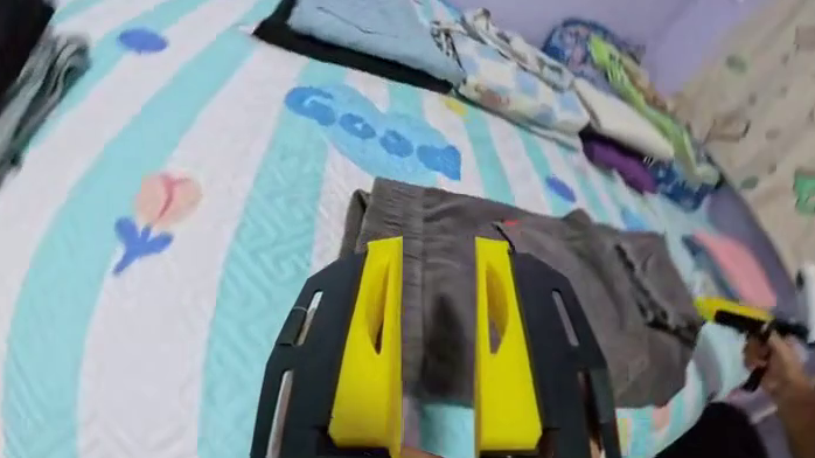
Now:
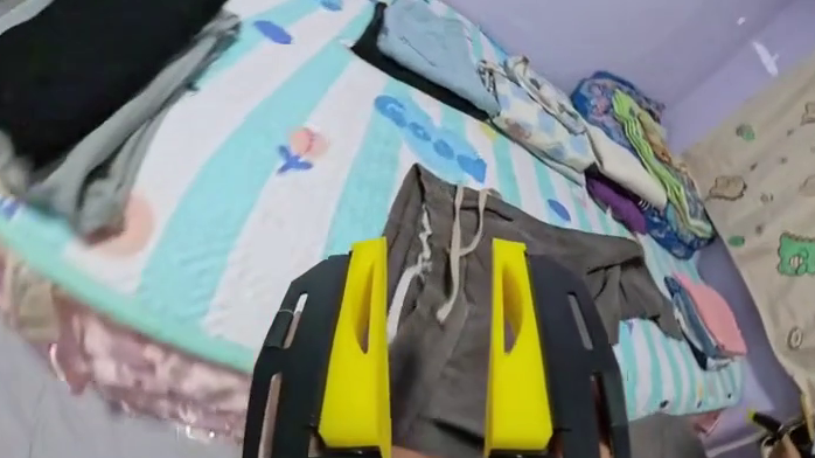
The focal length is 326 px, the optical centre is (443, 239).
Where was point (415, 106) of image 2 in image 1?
[349, 92]
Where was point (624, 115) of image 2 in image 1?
[604, 62]
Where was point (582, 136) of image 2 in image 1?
[569, 92]
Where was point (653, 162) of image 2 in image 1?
[647, 110]
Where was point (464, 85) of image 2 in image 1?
[414, 53]
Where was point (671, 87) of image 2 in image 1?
[647, 26]
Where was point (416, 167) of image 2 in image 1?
[357, 193]
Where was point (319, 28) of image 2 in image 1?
[210, 20]
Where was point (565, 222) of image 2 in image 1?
[566, 203]
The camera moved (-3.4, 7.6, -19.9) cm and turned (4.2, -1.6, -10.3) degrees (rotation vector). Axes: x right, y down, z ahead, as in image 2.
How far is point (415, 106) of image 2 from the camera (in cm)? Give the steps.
In image 1: (349, 92)
Lens distortion: too large to triangulate
Estimated depth ≈ 73.2 cm
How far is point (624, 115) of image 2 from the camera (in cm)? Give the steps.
In image 1: (604, 62)
Lens distortion: too large to triangulate
Estimated depth ≈ 170.5 cm
